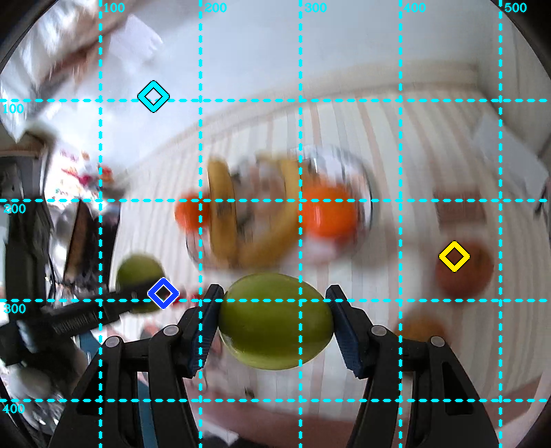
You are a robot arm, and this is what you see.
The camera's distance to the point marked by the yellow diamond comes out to 13.9 centimeters.
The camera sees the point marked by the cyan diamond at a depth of 29.8 centimeters.
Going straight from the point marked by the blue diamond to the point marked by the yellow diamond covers 25.5 centimeters.
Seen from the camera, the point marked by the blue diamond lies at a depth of 15.7 centimeters.
